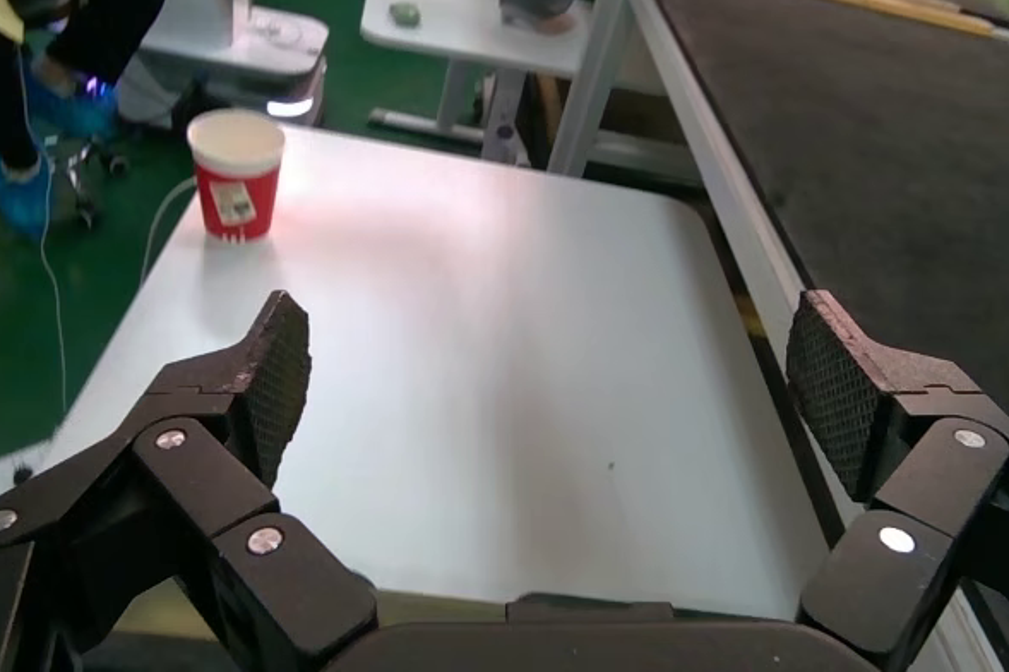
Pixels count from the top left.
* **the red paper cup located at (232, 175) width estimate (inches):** 2.8
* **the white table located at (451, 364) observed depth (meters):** 0.653
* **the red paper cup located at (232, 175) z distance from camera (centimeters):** 65.1
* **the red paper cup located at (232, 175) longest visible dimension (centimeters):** 12.0
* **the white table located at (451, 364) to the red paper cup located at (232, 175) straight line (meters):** 0.252
